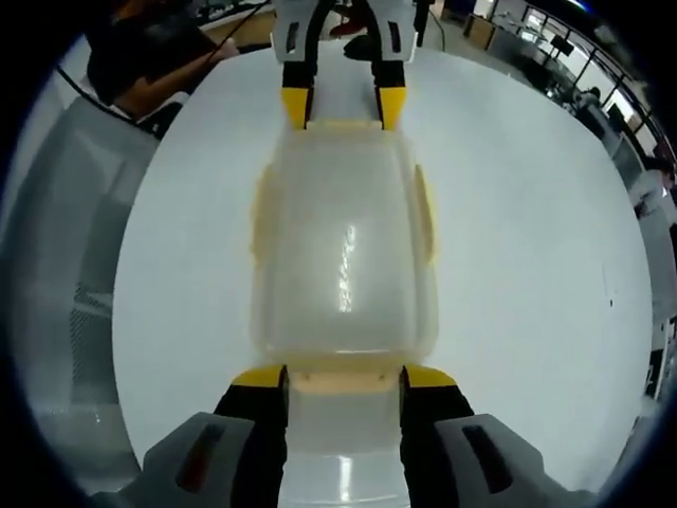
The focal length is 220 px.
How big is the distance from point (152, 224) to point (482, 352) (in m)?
0.291

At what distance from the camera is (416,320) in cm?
13.0

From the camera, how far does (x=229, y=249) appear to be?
14.4 centimetres

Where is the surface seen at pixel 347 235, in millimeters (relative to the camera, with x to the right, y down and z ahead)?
(4, -17, 146)

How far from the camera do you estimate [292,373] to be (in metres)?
0.118

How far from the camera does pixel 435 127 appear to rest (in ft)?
0.590

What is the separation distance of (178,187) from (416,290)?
8.71 inches

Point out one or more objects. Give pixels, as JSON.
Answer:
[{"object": "chair", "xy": [63, 265]}]

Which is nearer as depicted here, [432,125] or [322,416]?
[322,416]

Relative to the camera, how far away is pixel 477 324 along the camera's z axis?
0.419 ft

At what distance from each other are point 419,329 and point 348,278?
5.5 cm

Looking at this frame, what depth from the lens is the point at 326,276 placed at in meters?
0.138

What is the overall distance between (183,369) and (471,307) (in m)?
0.209

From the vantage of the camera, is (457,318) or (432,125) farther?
(432,125)

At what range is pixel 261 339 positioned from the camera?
128mm

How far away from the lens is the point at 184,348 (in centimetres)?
12.4

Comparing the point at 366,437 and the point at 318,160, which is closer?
the point at 366,437

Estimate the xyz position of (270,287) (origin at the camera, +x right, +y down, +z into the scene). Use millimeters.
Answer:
(-45, 17, 137)
